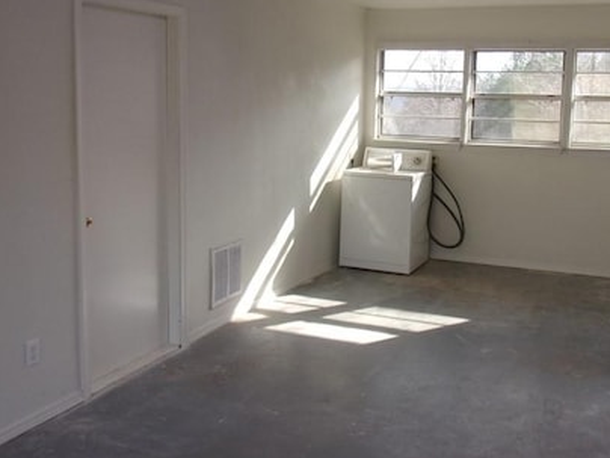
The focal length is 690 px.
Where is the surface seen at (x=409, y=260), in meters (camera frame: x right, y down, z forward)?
(0.90, 0.27, 5.90)

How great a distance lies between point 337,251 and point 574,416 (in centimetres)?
313

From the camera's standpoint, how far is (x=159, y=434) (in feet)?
10.5

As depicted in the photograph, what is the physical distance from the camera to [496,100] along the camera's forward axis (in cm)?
611

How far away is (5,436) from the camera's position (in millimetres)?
3127

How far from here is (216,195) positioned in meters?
4.42

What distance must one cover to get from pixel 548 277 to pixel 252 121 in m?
2.95

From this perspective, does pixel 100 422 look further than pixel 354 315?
No

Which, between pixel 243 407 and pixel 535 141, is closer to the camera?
pixel 243 407

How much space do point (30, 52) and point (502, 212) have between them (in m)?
4.37

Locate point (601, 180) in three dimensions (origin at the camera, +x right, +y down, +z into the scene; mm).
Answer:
(2548, -412, 5755)

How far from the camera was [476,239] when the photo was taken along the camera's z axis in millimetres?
6326

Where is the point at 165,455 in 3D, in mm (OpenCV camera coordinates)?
(-578, 942, 3024)

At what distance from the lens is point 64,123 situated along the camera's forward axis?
3193 mm

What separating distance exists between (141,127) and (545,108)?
372 cm

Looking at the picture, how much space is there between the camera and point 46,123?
3.11 meters

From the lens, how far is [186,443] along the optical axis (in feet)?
10.2

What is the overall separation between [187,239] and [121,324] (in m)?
0.61

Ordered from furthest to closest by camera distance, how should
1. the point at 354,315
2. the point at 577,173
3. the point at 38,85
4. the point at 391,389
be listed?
the point at 577,173 → the point at 354,315 → the point at 391,389 → the point at 38,85

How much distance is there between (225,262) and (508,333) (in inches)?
74.5

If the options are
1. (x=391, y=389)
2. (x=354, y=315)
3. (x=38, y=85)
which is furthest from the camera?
(x=354, y=315)

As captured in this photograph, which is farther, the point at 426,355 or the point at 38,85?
the point at 426,355

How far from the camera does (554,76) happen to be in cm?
584
